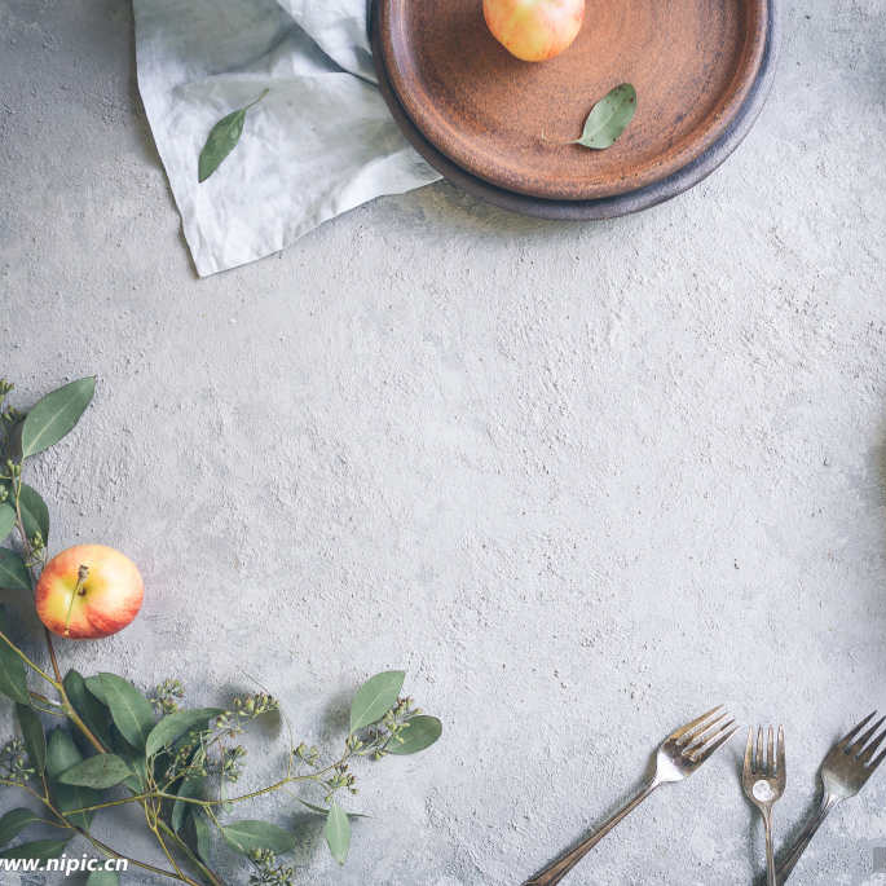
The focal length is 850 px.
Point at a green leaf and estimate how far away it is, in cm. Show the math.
Pixel: (67, 790)
Edge pixels: (54, 730), (83, 827)
Span in the image = sqrt((83 - 54)**2 + (827 - 730)**2) = 101 px
Actual span ~ 6.1 cm
Distance from the camera = focal length * actual span / span in the image = 850 * 6.1 / 101 = 51.3 cm
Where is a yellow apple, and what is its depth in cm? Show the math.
Pixel: (88, 593)
Edge pixels: (34, 605), (141, 580)
Span in the image = sqrt((141 - 34)**2 + (605 - 580)**2) = 110 px
Actual span ~ 6.5 cm
Distance from the camera = focal length * actual span / span in the image = 850 * 6.5 / 110 = 50.2 cm
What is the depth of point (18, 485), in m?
0.522
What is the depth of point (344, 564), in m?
0.540
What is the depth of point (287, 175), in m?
0.549
